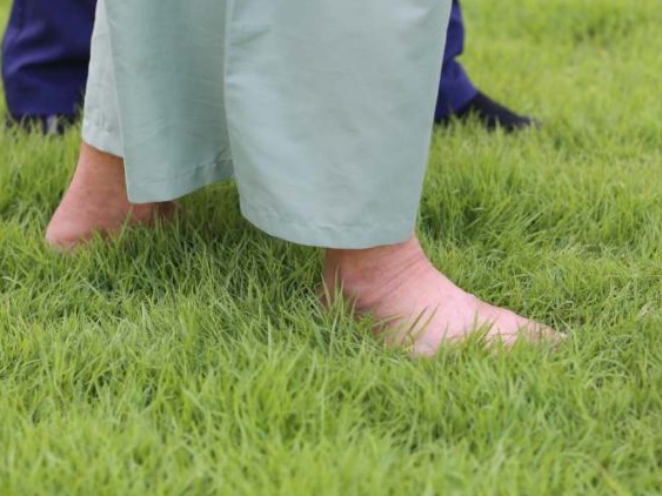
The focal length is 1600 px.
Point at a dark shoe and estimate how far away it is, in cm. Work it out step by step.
Location: (492, 115)
Endpoints: (441, 120), (539, 124)
Apparent size = √((539 − 441)² + (124 − 120)²) = 98 px
Physical size ≈ 13.4 cm
Distance = focal length × physical size / apparent size = 1600 × 13.4 / 98 = 218.8 cm
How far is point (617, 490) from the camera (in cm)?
141.9
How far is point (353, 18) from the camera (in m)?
1.52
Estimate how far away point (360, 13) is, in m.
1.52
